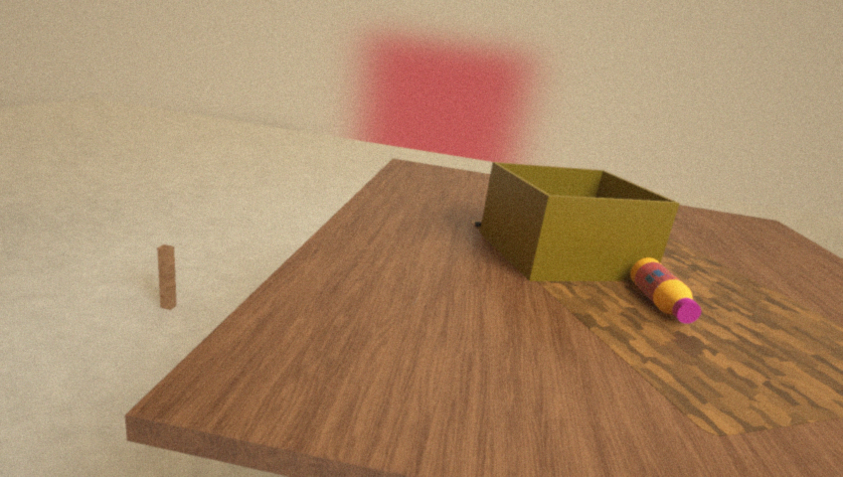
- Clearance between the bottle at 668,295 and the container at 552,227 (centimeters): 1.1
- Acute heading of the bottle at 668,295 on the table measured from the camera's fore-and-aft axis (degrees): 5
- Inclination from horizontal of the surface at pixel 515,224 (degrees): 90
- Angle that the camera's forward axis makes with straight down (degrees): 70
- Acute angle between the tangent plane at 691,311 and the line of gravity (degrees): 0
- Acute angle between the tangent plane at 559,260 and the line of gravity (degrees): 0
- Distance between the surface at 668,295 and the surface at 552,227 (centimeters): 17.1
